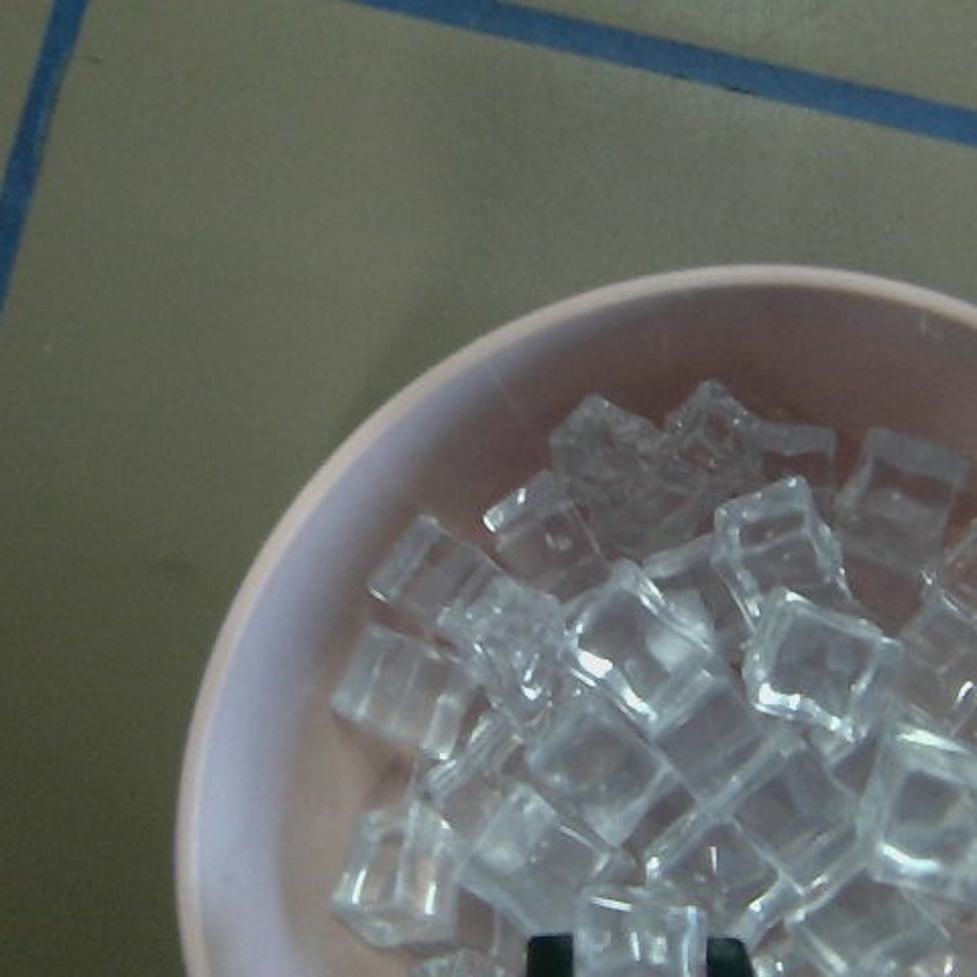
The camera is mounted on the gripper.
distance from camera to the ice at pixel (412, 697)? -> 215 mm.
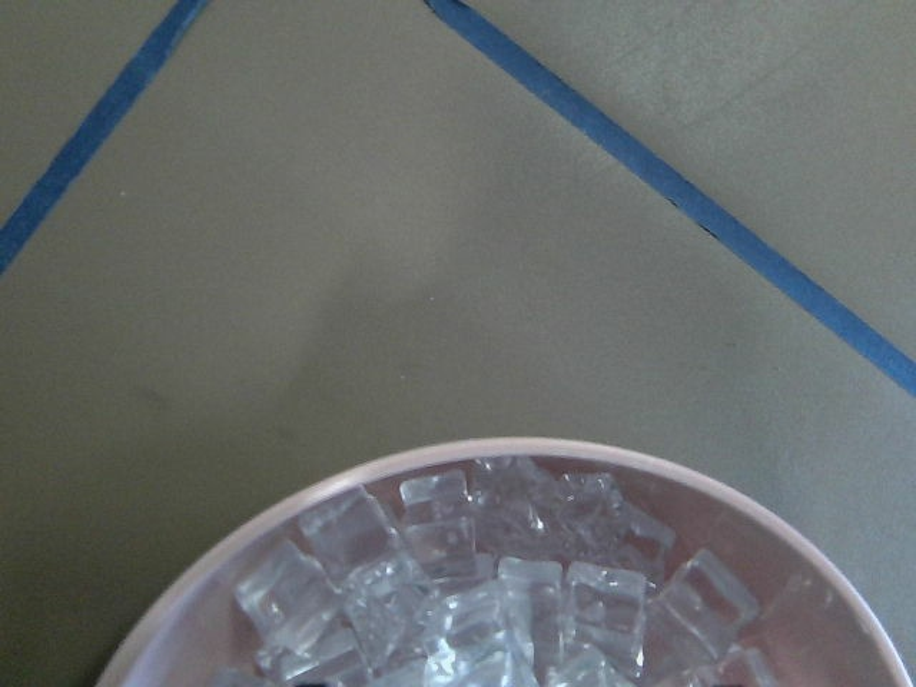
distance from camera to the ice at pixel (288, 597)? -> 191 mm.
